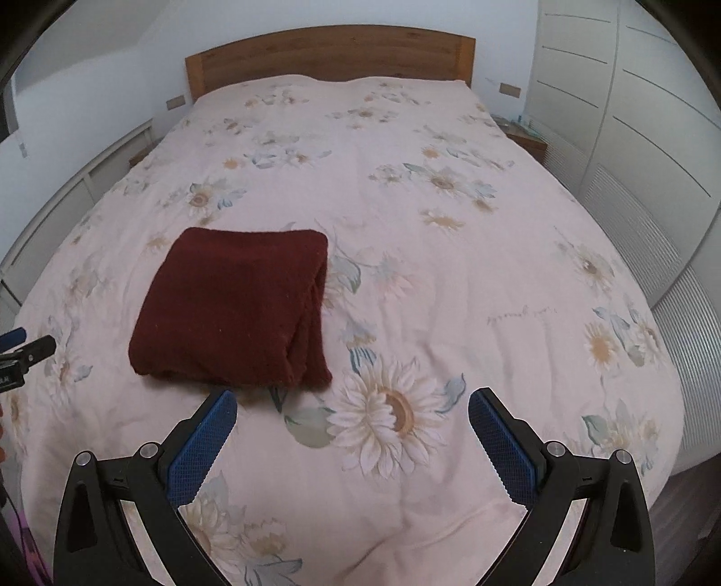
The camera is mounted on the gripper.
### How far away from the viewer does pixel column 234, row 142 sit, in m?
I'd say 0.79 m.

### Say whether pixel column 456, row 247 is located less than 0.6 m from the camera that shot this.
yes

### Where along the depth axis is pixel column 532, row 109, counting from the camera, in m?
Maybe 1.31 m.

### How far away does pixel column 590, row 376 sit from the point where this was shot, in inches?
I'd say 11 in.

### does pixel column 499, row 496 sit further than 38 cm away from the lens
no

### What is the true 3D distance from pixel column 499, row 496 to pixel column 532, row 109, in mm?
It's about 2247 mm.

